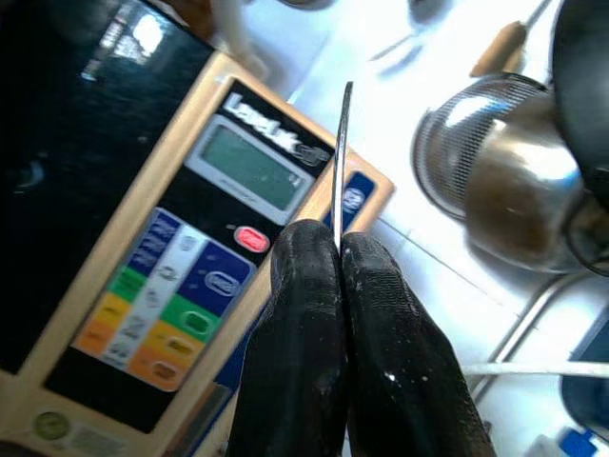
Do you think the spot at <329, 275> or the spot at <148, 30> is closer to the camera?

The spot at <329, 275>.

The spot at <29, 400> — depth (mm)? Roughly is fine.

About 233 mm.

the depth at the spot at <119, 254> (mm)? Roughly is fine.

About 225 mm.

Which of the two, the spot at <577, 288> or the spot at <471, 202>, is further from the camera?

The spot at <577, 288>.

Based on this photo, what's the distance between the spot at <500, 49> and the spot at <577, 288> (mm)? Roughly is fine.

About 303 mm.

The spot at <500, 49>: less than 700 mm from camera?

Yes.

